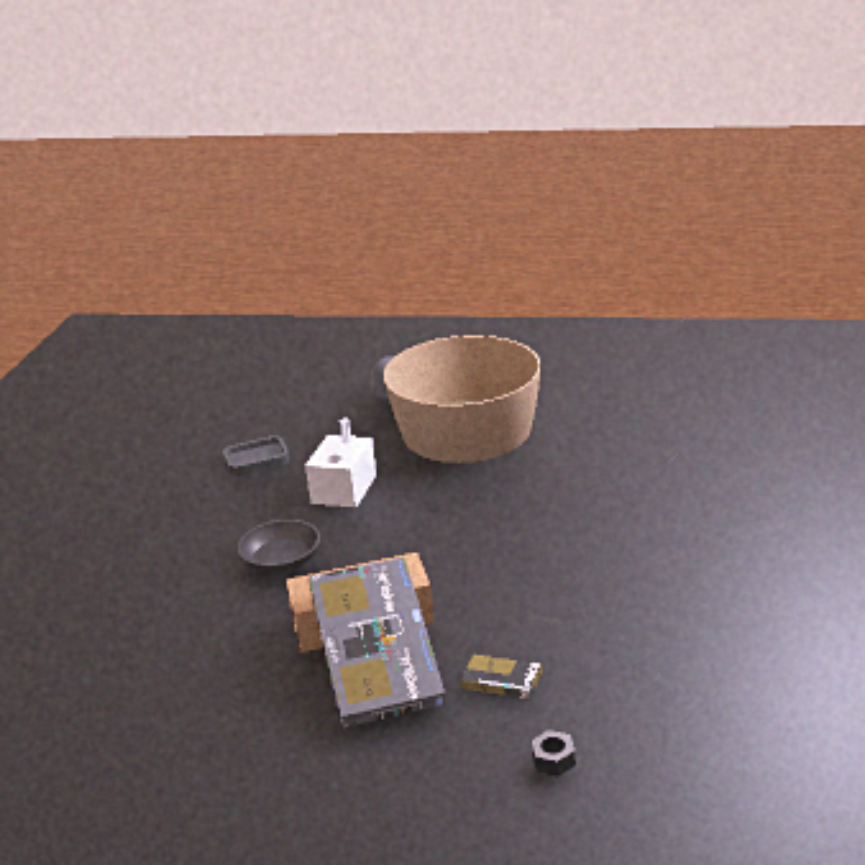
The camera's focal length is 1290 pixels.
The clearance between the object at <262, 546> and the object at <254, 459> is 5.7 inches.
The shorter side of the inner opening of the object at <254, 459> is 1.8 inches.
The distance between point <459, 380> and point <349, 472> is 10.5 inches.
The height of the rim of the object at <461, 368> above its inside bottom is 3.1 inches.
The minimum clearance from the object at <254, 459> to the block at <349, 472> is 2.5 inches.
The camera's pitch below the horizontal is 29°.
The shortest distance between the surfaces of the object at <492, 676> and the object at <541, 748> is 2.4 inches.
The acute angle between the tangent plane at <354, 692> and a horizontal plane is 21°.
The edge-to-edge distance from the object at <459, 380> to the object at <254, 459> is 5.2 inches.
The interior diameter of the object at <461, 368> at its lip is 7.0 inches.
